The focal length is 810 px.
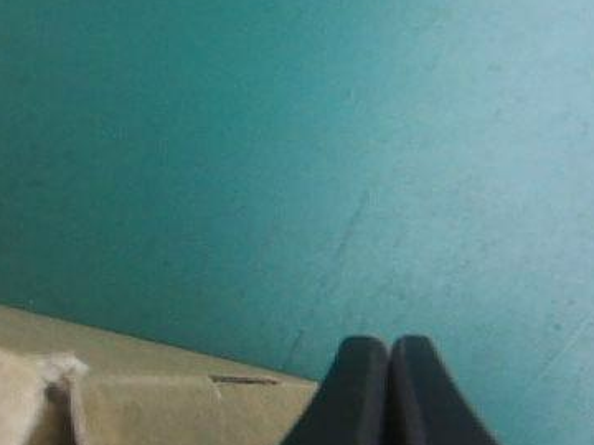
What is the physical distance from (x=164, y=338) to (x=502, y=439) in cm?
12.0

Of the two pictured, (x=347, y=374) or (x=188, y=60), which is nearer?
(x=347, y=374)

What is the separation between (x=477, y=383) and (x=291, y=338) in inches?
2.56

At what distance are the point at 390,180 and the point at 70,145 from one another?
119 millimetres

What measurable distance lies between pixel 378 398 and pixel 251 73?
218 millimetres

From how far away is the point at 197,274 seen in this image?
29.4 cm

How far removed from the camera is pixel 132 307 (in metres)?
0.297

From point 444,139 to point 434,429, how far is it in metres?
0.204

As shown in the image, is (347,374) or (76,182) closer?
(347,374)

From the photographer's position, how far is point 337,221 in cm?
28.8

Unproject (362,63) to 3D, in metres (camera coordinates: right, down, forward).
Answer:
(0.024, -0.058, 0.295)

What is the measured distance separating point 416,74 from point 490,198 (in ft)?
0.173

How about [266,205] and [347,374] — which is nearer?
[347,374]

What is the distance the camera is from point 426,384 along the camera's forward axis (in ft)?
0.332

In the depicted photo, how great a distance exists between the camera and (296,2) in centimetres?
30.3

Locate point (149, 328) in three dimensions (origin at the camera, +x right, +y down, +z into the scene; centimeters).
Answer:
(-5.1, 3.7, 29.5)

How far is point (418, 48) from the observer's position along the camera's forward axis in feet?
0.956

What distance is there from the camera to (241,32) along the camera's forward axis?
305mm

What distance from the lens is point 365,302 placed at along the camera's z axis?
28.2 centimetres

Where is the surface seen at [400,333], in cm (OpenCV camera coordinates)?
(3.5, 3.8, 27.8)

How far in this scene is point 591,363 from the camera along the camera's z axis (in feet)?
0.869
